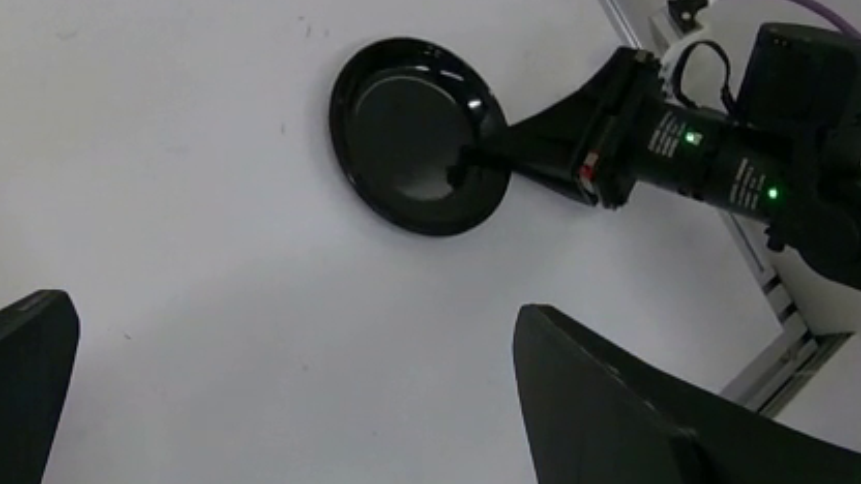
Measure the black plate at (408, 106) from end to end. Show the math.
Real size ≈ 14.8 cm
Edge pixels: (365, 50), (476, 224)
Apparent size = √((476 − 365)² + (224 − 50)²) = 206 px
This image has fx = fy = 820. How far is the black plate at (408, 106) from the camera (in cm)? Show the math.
Distance from the camera = focal length × real size / apparent size = 820 × 14.8 / 206 = 58.9 cm
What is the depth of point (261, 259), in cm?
52.4
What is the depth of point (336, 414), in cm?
51.6
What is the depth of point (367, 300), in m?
0.547
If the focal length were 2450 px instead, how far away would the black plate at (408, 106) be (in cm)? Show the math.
Distance from the camera = focal length × real size / apparent size = 2450 × 14.8 / 206 = 176.0 cm
